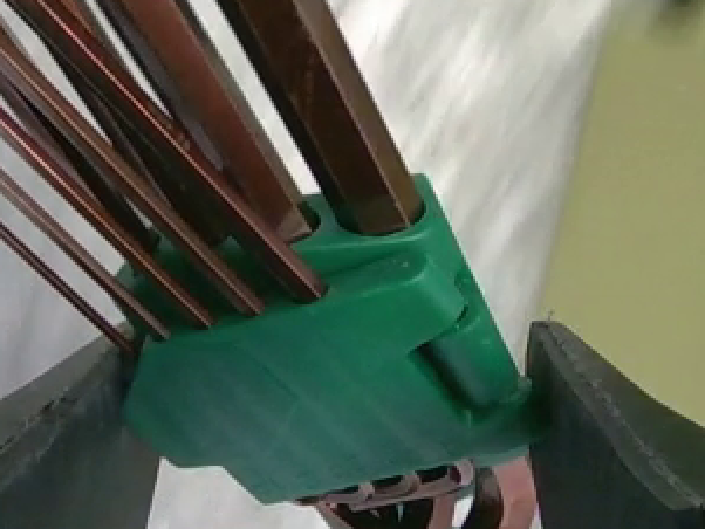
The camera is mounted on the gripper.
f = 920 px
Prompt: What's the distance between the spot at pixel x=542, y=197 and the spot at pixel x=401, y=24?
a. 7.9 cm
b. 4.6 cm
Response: a

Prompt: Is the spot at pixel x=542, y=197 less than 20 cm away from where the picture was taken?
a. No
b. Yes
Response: a

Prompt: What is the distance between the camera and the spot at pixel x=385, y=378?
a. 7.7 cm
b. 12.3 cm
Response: b

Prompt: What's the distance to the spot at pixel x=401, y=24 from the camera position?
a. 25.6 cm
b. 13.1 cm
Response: a

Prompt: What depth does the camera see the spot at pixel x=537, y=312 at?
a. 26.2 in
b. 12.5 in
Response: b

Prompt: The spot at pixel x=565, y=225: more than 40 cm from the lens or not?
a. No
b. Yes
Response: a

